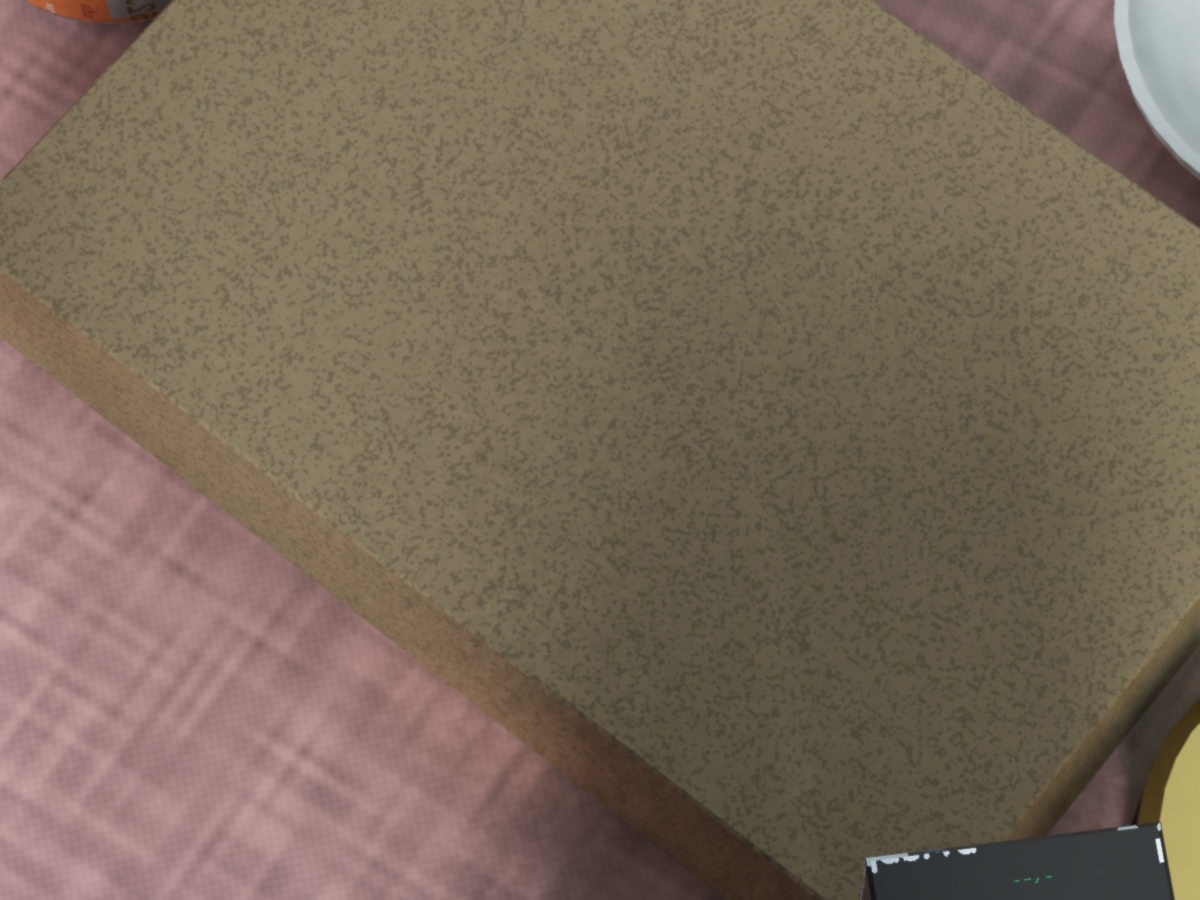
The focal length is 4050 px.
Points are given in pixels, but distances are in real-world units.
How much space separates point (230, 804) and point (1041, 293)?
201 mm

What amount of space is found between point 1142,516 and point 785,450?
0.241 ft

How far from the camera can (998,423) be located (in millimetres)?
828

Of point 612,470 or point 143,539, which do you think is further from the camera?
point 143,539

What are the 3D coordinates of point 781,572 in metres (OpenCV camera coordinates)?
(0.037, 0.025, 0.817)

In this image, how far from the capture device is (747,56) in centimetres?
86.1

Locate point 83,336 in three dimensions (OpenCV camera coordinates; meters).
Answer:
(-0.107, -0.024, 0.843)

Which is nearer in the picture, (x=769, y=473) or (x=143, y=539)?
(x=769, y=473)

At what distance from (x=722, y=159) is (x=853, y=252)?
1.37 inches

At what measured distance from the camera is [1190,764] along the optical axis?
818 millimetres

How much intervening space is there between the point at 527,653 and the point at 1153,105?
191mm

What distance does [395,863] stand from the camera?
85.1cm

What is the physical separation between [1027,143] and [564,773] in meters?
0.17

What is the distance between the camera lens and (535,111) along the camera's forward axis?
858 millimetres

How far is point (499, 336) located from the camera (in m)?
0.84

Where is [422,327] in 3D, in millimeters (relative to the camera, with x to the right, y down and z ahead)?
(-37, -25, 839)

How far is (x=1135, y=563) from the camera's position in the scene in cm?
81.6

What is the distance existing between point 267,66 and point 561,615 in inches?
5.50

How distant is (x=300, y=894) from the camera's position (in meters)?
0.85

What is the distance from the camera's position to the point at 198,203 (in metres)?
0.85
